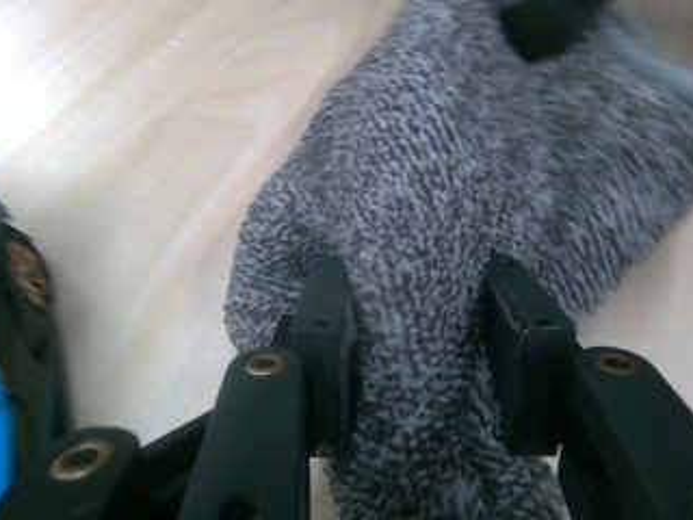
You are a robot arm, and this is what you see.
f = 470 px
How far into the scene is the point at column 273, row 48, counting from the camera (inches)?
Approximately 6.9 inches.
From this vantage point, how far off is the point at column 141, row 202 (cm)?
About 14.4 centimetres from the camera.
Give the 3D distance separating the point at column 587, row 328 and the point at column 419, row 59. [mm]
Around 85 millimetres.
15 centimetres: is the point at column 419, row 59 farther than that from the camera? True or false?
false
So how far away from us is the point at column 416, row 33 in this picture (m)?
Roughly 0.104 metres from the viewpoint.
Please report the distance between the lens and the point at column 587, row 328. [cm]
It's 12.7 centimetres away.
